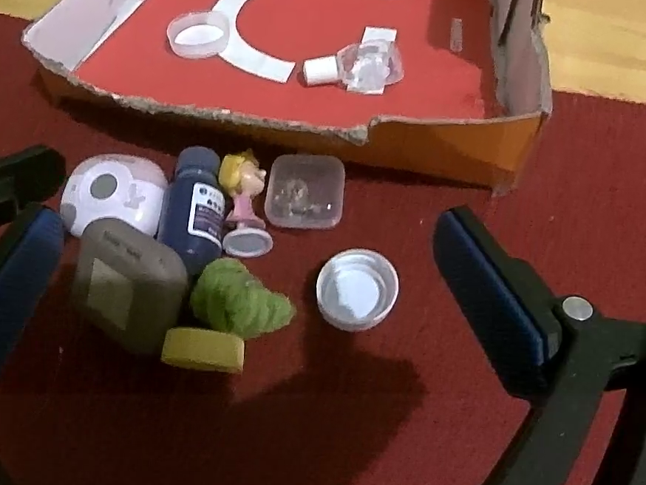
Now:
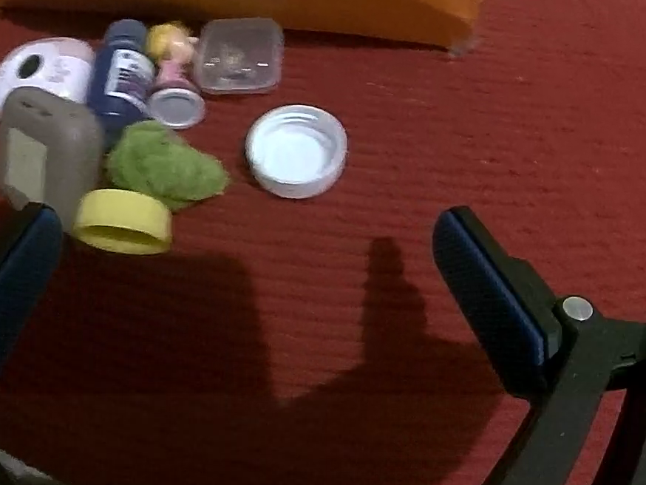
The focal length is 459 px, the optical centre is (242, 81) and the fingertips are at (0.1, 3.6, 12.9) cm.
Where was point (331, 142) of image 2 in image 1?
[385, 282]
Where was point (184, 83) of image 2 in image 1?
[256, 221]
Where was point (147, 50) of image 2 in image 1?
[220, 183]
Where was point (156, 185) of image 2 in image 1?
[236, 325]
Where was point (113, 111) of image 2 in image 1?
[192, 249]
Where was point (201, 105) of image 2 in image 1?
[270, 240]
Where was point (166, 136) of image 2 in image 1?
[245, 280]
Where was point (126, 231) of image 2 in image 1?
[209, 364]
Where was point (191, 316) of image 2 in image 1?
[258, 427]
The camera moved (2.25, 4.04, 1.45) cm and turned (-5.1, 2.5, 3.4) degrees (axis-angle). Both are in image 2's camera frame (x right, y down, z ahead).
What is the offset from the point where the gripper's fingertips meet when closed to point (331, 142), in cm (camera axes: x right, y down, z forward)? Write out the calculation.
In image 1: (385, 282)
Lens distortion: too large to triangulate
Depth ≈ 15.3 cm
Right of the camera = (x - centre x) × depth / focal length = (331 - 242) × 15.3 / 459 = 3.0 cm
Down from the camera = (y - centre y) × depth / focal length = (142 - 81) × 15.3 / 459 = 2.0 cm
From the fingertips = (right, down, depth) - fingertips = (3.0, 2.0, 15.3) - (0.1, 3.6, 12.9) = (2.9, -1.6, 2.4) cm
Between the fingers? no
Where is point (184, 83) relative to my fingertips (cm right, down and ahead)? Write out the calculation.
In image 1: (256, 221)
Lens distortion: small
Without the rotation = (256, 221) rotated by (5.1, -2.5, -3.4) degrees = (243, 177)
Disparity in y = 177 - 83 = 94 px
Pixels from centre = 177 - 81 = 96 px
Depth = (focal length × move down - pixels from centre × move ahead) / disparity = (459 × 4.04 - 96 × 1.45) / 94 = (1854.36 - 139.2) / 94 = 1715.16 / 94 = 18.2 cm
Right of the camera = (x - centre x) × depth / focal length = (184 - 242) × 18.2 / 459 = -2.3 cm
Down from the camera = (y - centre y) × depth / focal length = (83 - 81) × 18.2 / 459 = 0.1 cm
From the fingertips = (right, down, depth) - fingertips = (-2.3, 0.1, 18.2) - (0.1, 3.6, 12.9) = (-2.4, -3.5, 5.3) cm
Between the fingers? no
